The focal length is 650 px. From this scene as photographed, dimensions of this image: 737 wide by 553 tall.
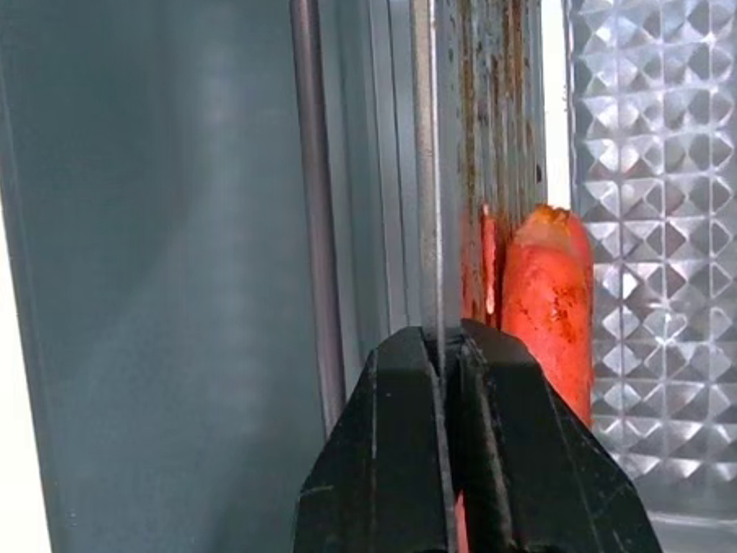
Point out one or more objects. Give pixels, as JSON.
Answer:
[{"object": "sausage tray", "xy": [444, 144]}]

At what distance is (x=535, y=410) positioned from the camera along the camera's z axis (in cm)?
7.0

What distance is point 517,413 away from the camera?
69mm

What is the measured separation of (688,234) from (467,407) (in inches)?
8.21

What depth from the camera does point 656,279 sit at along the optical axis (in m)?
0.251

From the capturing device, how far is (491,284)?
0.125m

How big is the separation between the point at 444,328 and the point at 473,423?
1.8 centimetres

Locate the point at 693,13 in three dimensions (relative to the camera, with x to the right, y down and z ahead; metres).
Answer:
(0.121, -0.098, 0.235)

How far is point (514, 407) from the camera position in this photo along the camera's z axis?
0.229 feet

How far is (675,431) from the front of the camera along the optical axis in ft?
0.850

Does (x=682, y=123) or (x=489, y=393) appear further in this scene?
(x=682, y=123)

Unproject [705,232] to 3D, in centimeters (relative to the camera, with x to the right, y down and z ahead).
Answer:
(13.1, -1.7, 24.6)

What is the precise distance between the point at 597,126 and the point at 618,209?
34 millimetres

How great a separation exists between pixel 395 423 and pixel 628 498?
0.97 inches

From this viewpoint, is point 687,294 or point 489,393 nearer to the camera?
point 489,393

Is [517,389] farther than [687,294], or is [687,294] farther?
[687,294]

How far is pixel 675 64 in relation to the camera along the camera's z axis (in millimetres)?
242

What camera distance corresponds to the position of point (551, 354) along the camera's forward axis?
131 millimetres
